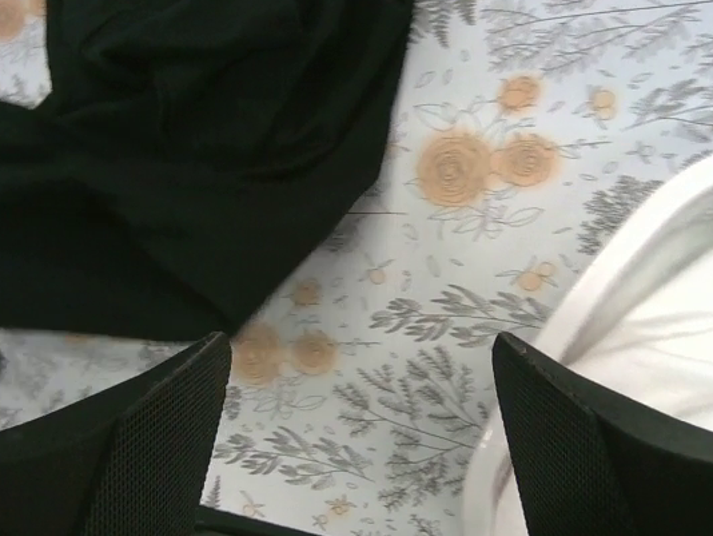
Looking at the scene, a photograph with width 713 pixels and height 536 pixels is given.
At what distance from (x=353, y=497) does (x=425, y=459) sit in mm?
53

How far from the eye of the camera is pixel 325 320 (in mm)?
328

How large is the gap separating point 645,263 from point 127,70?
12.13 inches

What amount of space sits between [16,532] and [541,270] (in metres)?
0.274

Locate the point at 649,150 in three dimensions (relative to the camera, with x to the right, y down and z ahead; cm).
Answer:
(15.7, -6.3, 27.7)

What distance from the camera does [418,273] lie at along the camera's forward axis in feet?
1.022

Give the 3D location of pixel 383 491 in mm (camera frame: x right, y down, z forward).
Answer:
(17, 136, 317)

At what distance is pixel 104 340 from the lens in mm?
375

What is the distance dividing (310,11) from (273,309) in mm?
184

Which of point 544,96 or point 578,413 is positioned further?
point 544,96

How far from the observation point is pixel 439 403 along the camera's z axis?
30.7cm

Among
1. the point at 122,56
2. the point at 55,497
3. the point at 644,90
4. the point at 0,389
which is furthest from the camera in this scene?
the point at 0,389

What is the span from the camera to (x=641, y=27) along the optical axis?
0.912ft

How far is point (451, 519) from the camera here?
0.305m

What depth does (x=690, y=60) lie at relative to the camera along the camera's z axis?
0.890ft

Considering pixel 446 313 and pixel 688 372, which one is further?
pixel 446 313

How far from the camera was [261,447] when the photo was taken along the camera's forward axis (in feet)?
1.117

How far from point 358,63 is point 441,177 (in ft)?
0.273

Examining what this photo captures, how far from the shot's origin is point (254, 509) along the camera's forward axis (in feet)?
1.121

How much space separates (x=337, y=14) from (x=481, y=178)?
0.128 meters

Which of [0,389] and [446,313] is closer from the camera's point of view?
[446,313]

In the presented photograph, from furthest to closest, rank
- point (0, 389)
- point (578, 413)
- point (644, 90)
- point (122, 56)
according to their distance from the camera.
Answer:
point (0, 389)
point (122, 56)
point (644, 90)
point (578, 413)

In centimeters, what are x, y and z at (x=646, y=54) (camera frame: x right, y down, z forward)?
(15.5, -11.4, 27.7)
